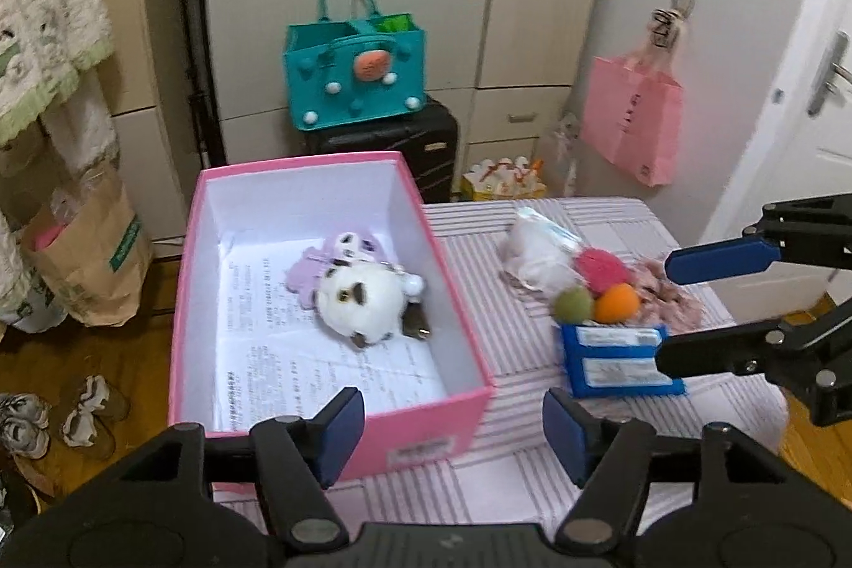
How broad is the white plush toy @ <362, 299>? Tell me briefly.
Roughly 78 mm.
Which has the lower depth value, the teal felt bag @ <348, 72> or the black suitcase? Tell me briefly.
Going with the teal felt bag.
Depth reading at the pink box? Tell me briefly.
Roughly 394 mm from the viewpoint.
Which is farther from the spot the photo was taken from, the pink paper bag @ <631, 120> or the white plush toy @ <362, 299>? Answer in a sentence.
The more distant is the pink paper bag.
